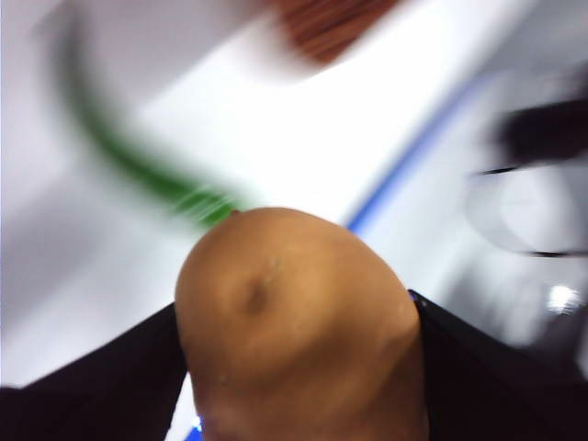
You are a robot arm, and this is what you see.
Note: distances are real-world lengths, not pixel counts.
distance from the spot at pixel x=446, y=425 to the spot at pixel x=401, y=341 is roughly 0.026 m
In this photo, of the spot at pixel x=100, y=255 and the spot at pixel x=401, y=341, the more distant one is the spot at pixel x=100, y=255.
The spot at pixel x=481, y=265 sits 0.446 m from the camera.
The spot at pixel x=60, y=241 has a depth from the camera of 0.228 m.
